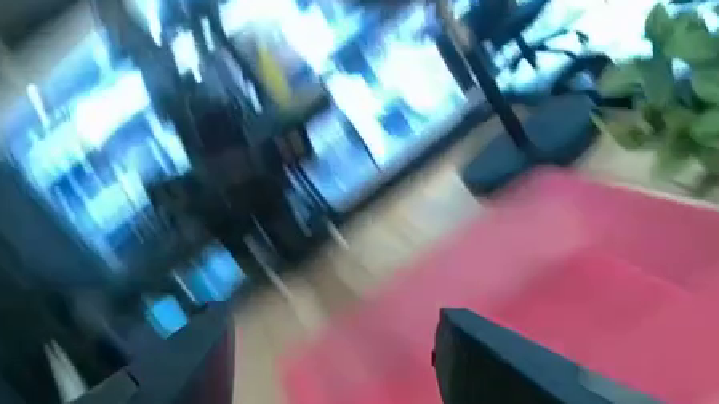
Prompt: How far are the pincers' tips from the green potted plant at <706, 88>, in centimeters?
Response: 26

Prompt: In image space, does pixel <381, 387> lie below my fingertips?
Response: yes

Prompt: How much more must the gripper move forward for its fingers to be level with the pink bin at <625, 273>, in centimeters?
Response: 22

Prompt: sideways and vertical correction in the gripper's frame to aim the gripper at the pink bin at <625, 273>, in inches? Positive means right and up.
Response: [+8, -4]

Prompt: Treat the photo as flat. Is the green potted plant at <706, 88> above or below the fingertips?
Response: above

